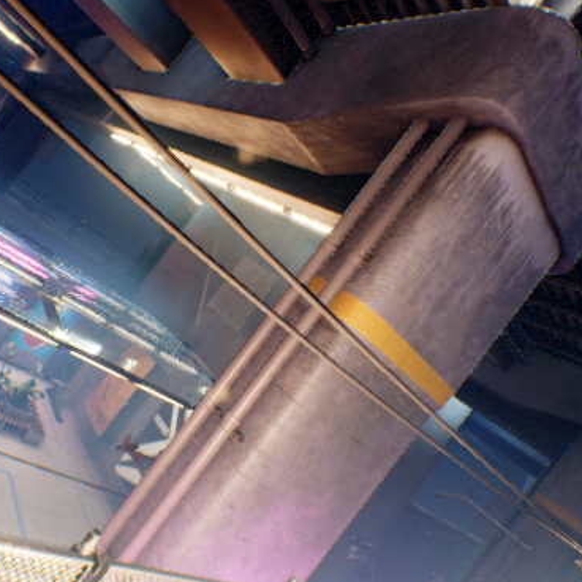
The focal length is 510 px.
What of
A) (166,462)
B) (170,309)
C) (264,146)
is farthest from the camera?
(170,309)

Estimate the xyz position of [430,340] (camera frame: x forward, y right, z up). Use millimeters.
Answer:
(7519, 1946, -710)

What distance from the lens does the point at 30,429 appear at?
65.3 ft

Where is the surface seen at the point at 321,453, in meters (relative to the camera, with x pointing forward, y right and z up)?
(7.14, 0.39, -2.25)

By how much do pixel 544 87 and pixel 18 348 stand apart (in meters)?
26.1

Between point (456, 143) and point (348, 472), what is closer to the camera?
point (456, 143)

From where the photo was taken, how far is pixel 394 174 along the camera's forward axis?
7.31 m

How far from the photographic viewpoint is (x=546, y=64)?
21.5 ft

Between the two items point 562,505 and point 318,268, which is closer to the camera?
point 318,268

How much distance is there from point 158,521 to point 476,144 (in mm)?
6309

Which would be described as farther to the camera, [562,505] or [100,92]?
[562,505]

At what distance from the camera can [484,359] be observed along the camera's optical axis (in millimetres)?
19393

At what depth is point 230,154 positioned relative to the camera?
39.6ft

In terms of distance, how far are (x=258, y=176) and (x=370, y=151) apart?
325 cm

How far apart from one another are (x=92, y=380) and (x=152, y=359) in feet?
19.2

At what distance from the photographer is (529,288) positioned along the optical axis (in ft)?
28.2

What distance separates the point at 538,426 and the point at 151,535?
16245 mm

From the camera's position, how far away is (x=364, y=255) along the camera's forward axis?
6.65 m

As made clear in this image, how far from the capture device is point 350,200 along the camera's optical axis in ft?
29.3

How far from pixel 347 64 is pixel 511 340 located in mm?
13014

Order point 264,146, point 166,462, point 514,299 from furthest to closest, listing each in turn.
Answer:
point 264,146 → point 514,299 → point 166,462

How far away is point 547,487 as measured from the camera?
1694 centimetres

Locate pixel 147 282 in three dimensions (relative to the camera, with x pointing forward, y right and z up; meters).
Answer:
(28.21, -8.30, 0.51)
